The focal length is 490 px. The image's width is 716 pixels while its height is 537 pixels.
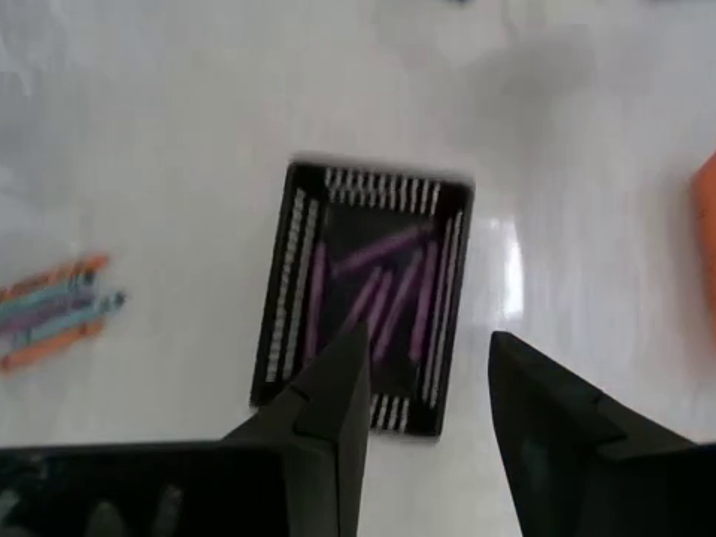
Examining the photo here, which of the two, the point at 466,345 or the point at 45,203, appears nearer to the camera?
the point at 466,345

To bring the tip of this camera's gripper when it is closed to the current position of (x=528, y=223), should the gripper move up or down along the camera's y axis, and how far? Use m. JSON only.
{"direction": "up", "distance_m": 0.050}

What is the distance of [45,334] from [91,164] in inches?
5.02

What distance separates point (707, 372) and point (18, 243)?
0.494 metres

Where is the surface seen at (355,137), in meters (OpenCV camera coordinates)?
(-0.001, -0.094, 0.347)

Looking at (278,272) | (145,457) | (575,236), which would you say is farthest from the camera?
(575,236)

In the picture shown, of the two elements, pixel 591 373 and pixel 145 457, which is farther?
pixel 591 373

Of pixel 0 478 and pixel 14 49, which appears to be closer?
pixel 0 478

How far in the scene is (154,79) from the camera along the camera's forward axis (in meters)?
0.368

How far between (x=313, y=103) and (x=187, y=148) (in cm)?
9.9

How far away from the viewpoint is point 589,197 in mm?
324

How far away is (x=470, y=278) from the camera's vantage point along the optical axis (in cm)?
32.8

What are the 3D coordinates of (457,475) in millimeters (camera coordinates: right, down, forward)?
(66, 137, 317)

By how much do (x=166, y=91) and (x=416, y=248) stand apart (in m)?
0.222

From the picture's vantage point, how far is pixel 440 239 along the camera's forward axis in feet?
1.059

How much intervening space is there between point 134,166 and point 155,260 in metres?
0.072

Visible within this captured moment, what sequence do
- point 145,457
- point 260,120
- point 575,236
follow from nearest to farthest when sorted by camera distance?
point 145,457 → point 575,236 → point 260,120

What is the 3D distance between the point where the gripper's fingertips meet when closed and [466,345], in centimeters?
22.6

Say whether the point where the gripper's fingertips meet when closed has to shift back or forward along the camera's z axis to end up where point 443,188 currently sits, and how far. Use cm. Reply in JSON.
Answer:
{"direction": "forward", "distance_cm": 18.0}

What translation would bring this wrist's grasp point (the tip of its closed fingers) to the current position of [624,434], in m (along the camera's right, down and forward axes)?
(0.018, 0.003, -0.049)

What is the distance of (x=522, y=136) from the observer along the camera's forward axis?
0.333 metres

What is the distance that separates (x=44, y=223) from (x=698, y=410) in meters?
0.478

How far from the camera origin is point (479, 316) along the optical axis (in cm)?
32.5

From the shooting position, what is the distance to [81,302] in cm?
35.4

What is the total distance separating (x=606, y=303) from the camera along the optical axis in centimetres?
31.6

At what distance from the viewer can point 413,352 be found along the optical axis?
321 mm

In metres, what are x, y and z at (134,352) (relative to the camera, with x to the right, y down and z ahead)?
(-0.157, 0.060, 0.349)
